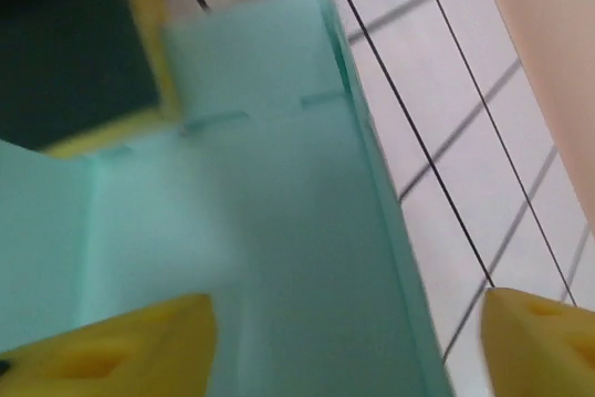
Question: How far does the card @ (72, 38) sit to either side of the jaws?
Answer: Left 5.7 centimeters.

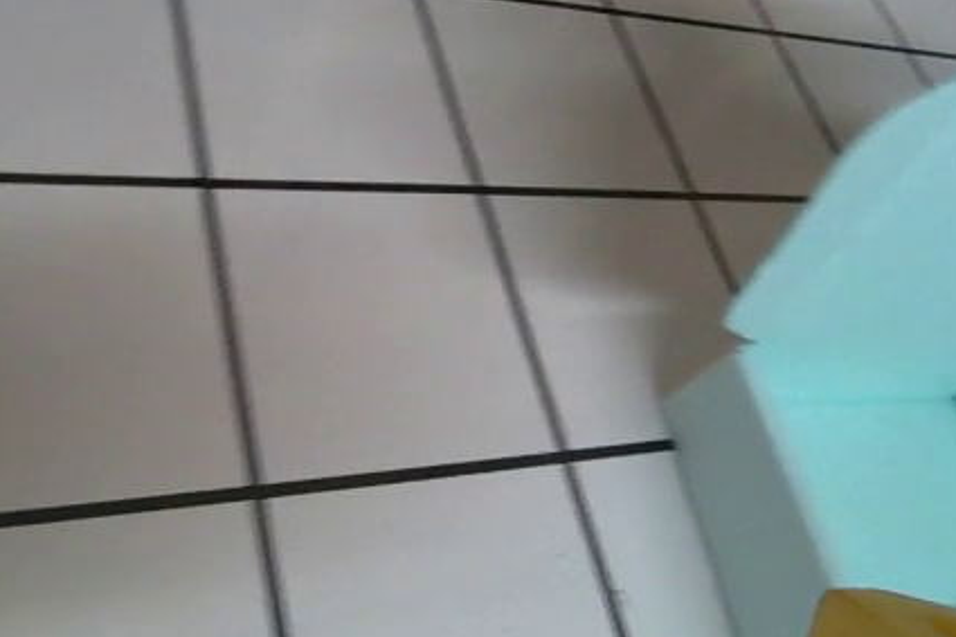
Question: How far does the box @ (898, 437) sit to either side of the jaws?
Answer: Right 20.3 centimeters.

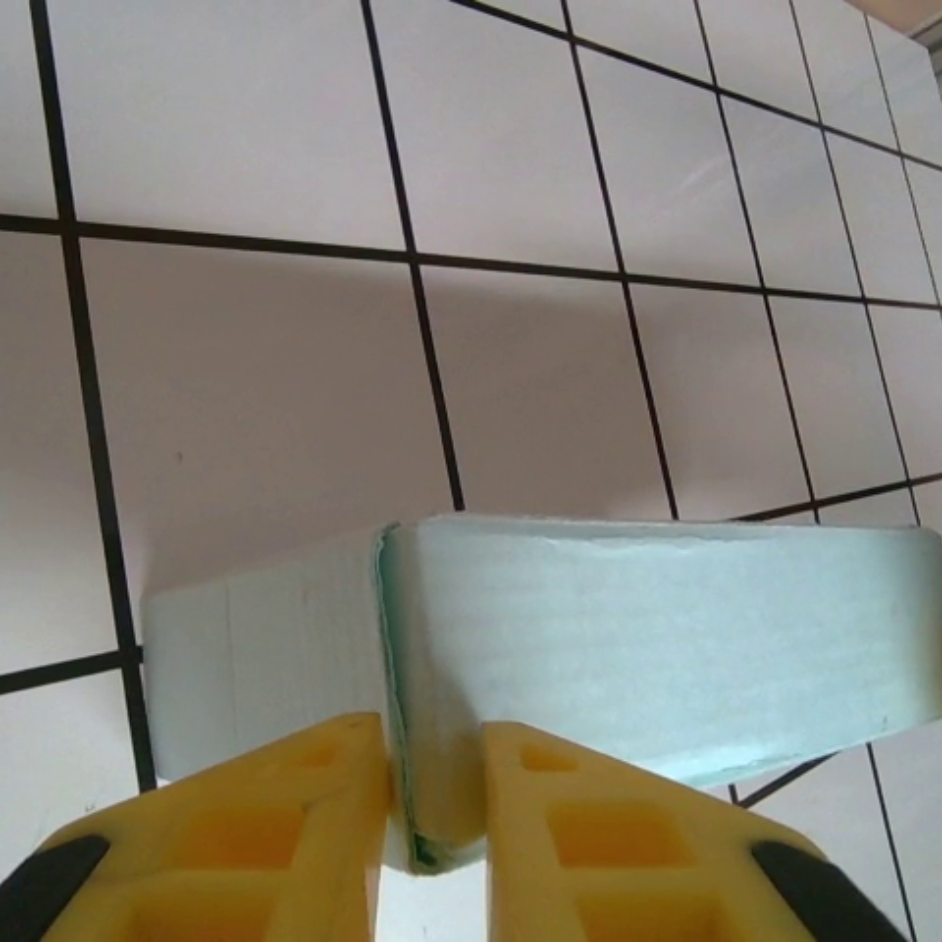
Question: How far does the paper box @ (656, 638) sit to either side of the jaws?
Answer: Right 3.4 centimeters.

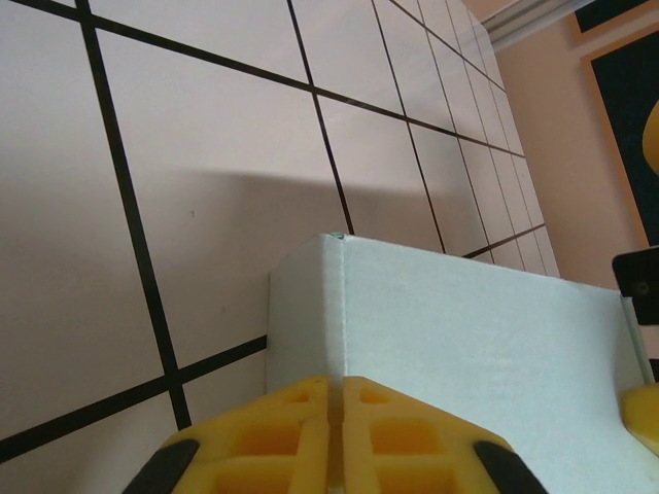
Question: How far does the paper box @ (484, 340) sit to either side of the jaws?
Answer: Right 4.9 centimeters.

